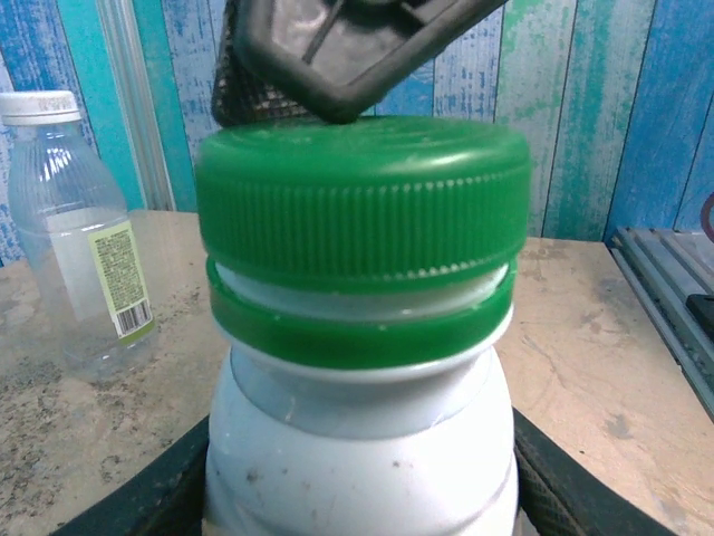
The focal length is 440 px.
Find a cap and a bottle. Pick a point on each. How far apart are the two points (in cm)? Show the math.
Cap: pixel (23, 108), depth ≈ 24.9 cm
Bottle: pixel (68, 206), depth ≈ 27.2 cm
Offset in the image plane ≈ 5.4 cm
Depth offset = 27.2 - 24.9 = 2.3 cm
Total distance = sqrt(offset in the image plane^2 + depth offset^2) = sqrt(5.4^2 + 2.3^2) = 5.9 cm
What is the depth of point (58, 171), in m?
0.267
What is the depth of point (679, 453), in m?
0.253
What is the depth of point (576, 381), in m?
0.313
